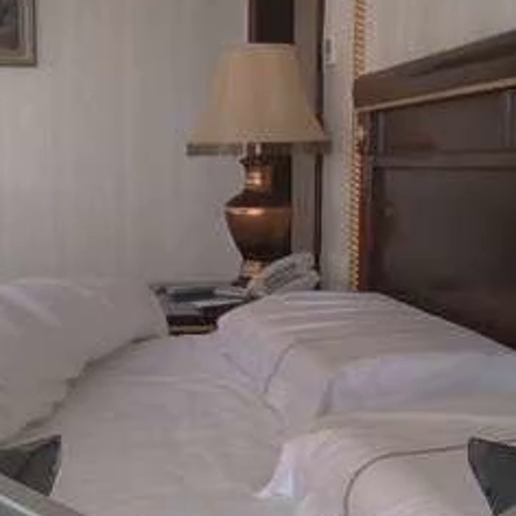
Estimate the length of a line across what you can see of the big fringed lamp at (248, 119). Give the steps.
Actual span: about 56.3 cm
Edges: (223, 52), (290, 230)
Span in the image = sqrt((290 - 223)^2 + (230 - 52)^2) = 190 px
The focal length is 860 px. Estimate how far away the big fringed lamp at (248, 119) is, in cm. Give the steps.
Distance from the camera = focal length * actual span / span in the image = 860 * 56.3 / 190 = 254.8 cm
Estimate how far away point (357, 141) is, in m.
2.127
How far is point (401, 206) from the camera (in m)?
1.928
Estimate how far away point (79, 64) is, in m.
3.689
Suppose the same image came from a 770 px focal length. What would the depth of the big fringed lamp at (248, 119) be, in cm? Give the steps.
Distance from the camera = focal length * actual span / span in the image = 770 * 56.3 / 190 = 228.2 cm
